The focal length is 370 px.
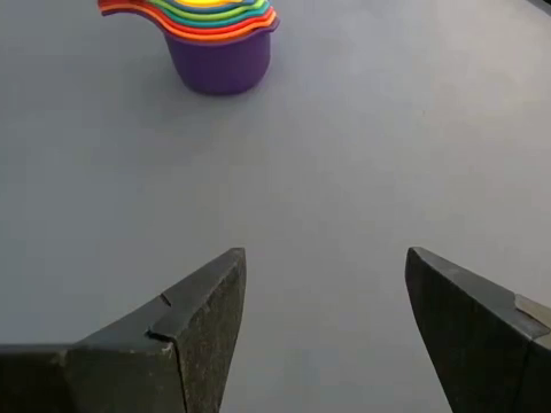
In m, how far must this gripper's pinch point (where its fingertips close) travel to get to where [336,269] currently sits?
0.125

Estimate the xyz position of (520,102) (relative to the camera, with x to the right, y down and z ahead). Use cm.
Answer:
(20.7, -8.8, 30.1)

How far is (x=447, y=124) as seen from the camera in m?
0.290

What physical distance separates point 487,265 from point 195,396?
8.53 inches

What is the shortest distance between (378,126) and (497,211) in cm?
10.7

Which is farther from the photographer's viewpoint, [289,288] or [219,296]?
[289,288]

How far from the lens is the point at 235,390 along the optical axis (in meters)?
0.198

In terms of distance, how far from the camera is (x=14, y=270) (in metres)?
0.239

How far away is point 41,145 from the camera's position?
0.294 meters

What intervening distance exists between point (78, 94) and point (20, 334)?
0.653 feet

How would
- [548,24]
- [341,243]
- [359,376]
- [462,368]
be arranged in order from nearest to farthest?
[462,368] → [359,376] → [341,243] → [548,24]

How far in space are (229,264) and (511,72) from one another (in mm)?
346

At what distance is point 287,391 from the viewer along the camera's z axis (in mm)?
196

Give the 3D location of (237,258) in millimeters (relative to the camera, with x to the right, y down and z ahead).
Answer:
(-10, 14, 98)

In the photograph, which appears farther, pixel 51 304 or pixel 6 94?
pixel 6 94

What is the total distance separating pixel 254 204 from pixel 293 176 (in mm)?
36

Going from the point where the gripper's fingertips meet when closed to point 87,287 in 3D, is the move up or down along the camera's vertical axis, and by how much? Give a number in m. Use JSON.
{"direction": "down", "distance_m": 0.029}

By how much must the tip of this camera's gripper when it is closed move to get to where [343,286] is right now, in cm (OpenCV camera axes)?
(2.4, 2.9, 11.6)

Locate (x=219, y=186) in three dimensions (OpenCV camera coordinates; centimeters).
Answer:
(-3.8, -1.4, 26.6)

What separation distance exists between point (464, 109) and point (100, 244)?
29.2 centimetres

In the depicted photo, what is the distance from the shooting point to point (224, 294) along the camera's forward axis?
3.25 inches

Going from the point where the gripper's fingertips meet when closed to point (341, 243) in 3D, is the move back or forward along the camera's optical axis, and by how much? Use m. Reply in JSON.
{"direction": "forward", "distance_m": 0.131}

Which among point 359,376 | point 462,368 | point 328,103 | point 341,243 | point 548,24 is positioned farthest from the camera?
point 548,24

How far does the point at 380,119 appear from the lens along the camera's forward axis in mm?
294

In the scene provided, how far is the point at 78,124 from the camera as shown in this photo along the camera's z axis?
304mm

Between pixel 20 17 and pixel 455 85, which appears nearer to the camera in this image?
pixel 455 85

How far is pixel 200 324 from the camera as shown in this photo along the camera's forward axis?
0.228 feet
